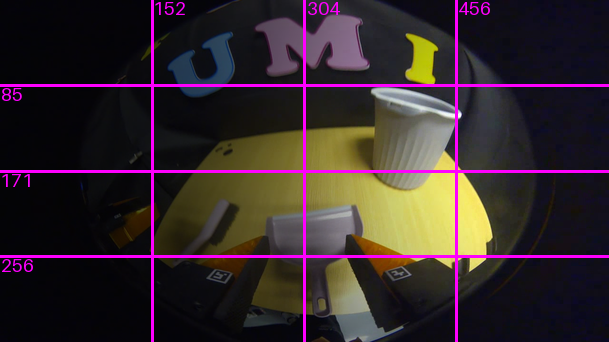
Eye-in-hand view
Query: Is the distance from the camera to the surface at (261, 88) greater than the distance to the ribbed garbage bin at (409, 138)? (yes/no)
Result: Yes.
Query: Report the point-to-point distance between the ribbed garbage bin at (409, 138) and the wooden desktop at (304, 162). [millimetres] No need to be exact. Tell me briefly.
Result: ~313 mm
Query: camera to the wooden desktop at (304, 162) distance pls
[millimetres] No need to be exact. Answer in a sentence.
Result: The wooden desktop at (304, 162) sits about 471 mm away.
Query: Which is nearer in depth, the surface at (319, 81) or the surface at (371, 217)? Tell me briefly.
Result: The surface at (371, 217).
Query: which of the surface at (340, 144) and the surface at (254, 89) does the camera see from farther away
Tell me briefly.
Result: Looks like the surface at (340, 144).
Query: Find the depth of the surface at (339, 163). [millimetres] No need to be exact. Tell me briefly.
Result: Close to 447 mm.
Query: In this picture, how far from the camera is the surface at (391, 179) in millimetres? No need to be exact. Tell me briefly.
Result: 335 mm, roughly.
